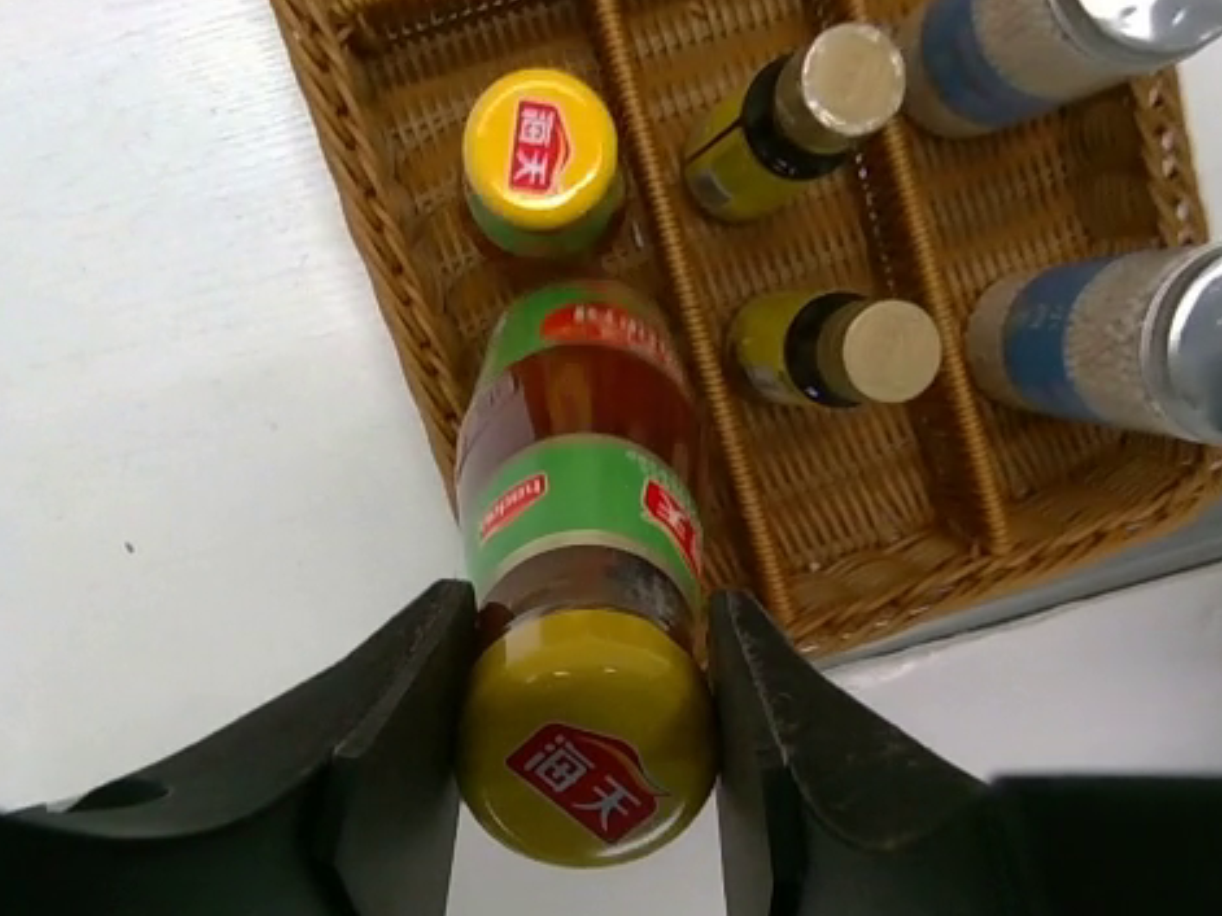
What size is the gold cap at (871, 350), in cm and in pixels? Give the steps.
True size ≈ 3.2 cm
Opposite edges: (821, 350), (940, 350)
Apparent size = 940 − 821 = 119 px
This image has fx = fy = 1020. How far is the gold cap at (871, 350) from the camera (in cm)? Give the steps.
Distance from the camera = focal length × true size ÷ apparent size = 1020 × 3.2 ÷ 119 = 27.4 cm
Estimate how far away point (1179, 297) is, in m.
0.28
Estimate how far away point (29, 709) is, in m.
0.43
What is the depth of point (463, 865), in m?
0.45
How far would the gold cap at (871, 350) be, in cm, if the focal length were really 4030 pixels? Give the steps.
Distance from the camera = focal length × true size ÷ apparent size = 4030 × 3.2 ÷ 119 = 108.4 cm
